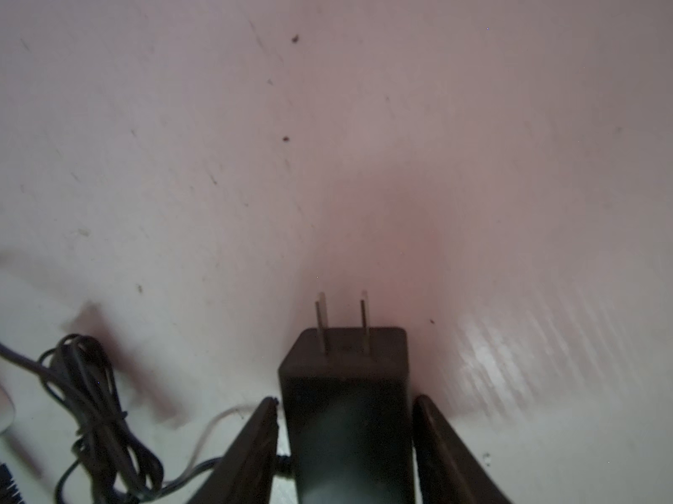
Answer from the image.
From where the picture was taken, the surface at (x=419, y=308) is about 89 mm away.
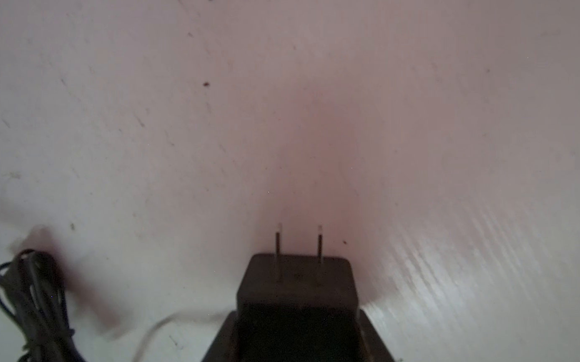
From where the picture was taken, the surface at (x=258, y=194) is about 100 mm away.
